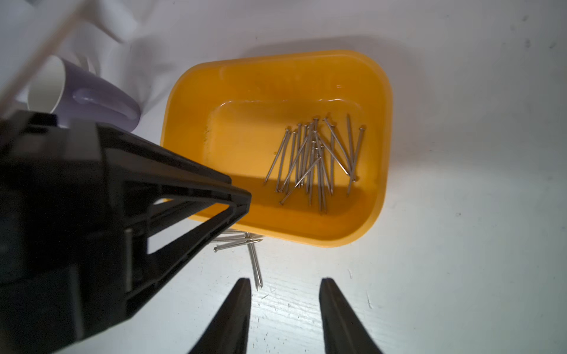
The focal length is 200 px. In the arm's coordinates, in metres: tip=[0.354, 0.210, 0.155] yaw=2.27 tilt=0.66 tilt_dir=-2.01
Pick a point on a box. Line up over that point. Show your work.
Box: pixel (384, 153)
Spot straight below the gripper: (324, 238)
Gap right in the image ≈ 0.058 m
Gap up in the image ≈ 0.075 m
Image right, in the arm's axes = (cos(yaw), sin(yaw)) = (cos(2.27), sin(2.27)) = (-0.644, 0.765)
Image up, in the arm's axes = (-sin(yaw), cos(yaw)) = (-0.765, -0.644)
Move = gap right · image right + gap up · image up = 0.058 · (-0.644, 0.765) + 0.075 · (-0.765, -0.644) = (-0.095, -0.004) m
Target = tip + move = (0.354, 0.210) + (-0.095, -0.004) = (0.259, 0.206) m
Length of the move = √((-0.095)² + (-0.004)²) = 0.095 m
Lined up already (within 0.02 m)? 0.095 ≥ 0.02, so no
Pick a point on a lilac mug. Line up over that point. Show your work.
Lilac mug: pixel (102, 97)
Spot straight below the gripper: (324, 238)
Gap right in the image ≈ -0.286 m
Gap up in the image ≈ 0.169 m
Image right, in the arm's axes = (cos(yaw), sin(yaw)) = (cos(2.27), sin(2.27)) = (-0.644, 0.765)
Image up, in the arm's axes = (-sin(yaw), cos(yaw)) = (-0.765, -0.644)
Move = gap right · image right + gap up · image up = -0.286 · (-0.644, 0.765) + 0.169 · (-0.765, -0.644) = (0.055, -0.328) m
Target = tip + move = (0.354, 0.210) + (0.055, -0.328) = (0.409, -0.118) m
Length of the move = √(0.055² + (-0.328)²) = 0.333 m
Lined up already (within 0.02 m)? 0.333 ≥ 0.02, so no
